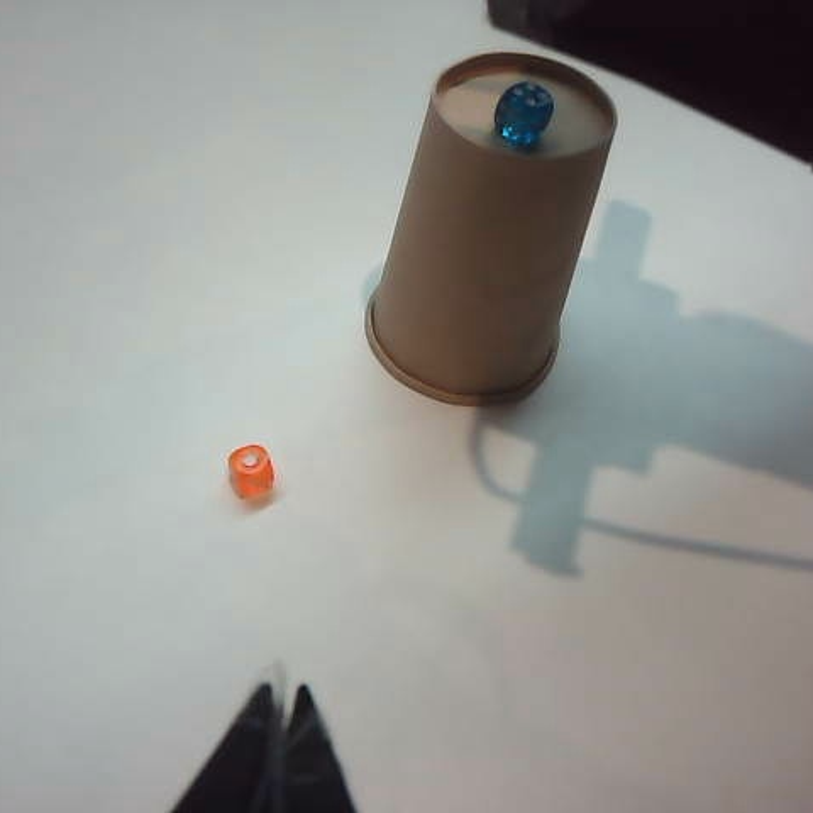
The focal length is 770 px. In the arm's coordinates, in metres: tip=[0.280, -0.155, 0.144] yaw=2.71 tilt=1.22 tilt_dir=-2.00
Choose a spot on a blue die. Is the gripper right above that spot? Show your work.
Blue die: at (524, 112)
Where the gripper would land: below the picture
Gap right in the picture ≈ 0.052 m
Gap up in the picture ≈ 0.159 m
Picture right, in the arm's axes = (cos(yaw), sin(yaw)) = (cos(2.71), sin(2.71)) = (-0.908, 0.418)
Picture up, in the arm's axes = (-sin(yaw), cos(yaw)) = (-0.418, -0.908)
Move = gap right × picture right + gap up × picture up = 0.052 × (-0.908, 0.418) + 0.159 × (-0.418, -0.908) = (-0.114, -0.123) m
New position = tip + move = (0.280, -0.155) + (-0.114, -0.123) = (0.166, -0.278) m
Distance to move = √((-0.114)² + (-0.123)²) = 0.168 m
Lined up (within 0.02 m)? 0.168 ≥ 0.02, so no
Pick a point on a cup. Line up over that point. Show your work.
Cup: at (485, 239)
Where the gripper would land: below the picture
Gap right in the picture ≈ 0.045 m
Gap up in the picture ≈ 0.148 m
Picture right, in the arm's axes = (cos(yaw), sin(yaw)) = (cos(2.71), sin(2.71)) = (-0.908, 0.418)
Picture up, in the arm's axes = (-sin(yaw), cos(yaw)) = (-0.418, -0.908)
Move = gap right × picture right + gap up × picture up = 0.045 × (-0.908, 0.418) + 0.148 × (-0.418, -0.908) = (-0.103, -0.116) m
New position = tip + move = (0.280, -0.155) + (-0.103, -0.116) = (0.177, -0.271) m
Distance to move = √((-0.103)² + (-0.116)²) = 0.155 m
Already lined up (within 0.02 m)? 0.155 ≥ 0.02, so no
